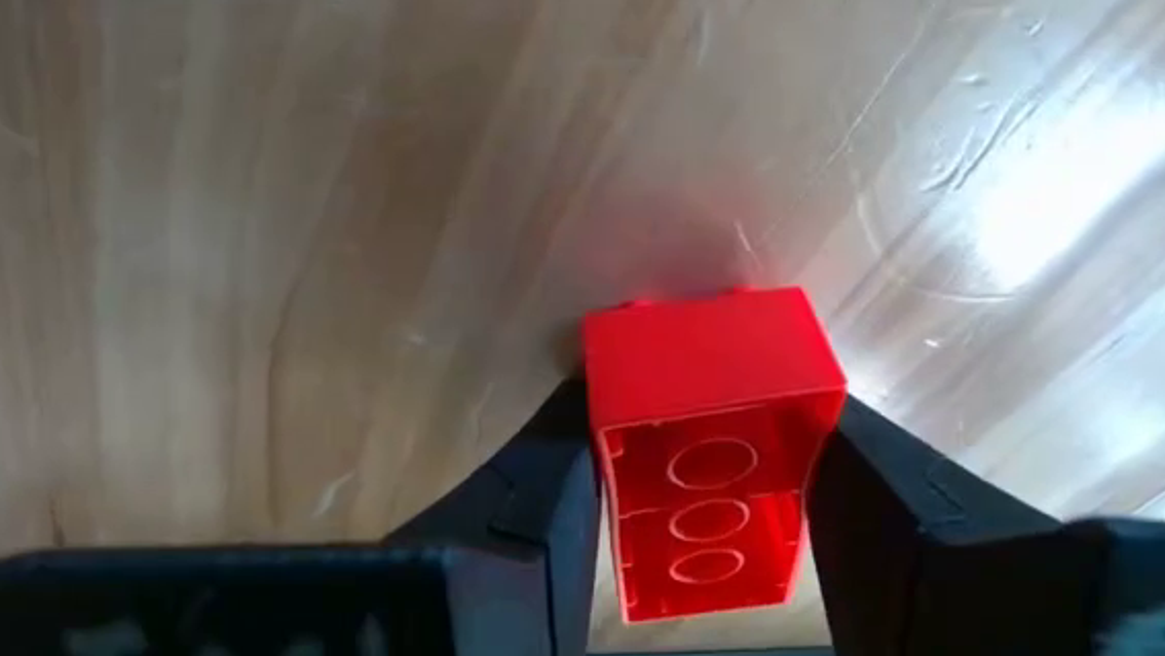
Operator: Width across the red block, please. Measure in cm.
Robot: 2.9 centimetres
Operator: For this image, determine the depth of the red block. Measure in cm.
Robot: 8.3 centimetres
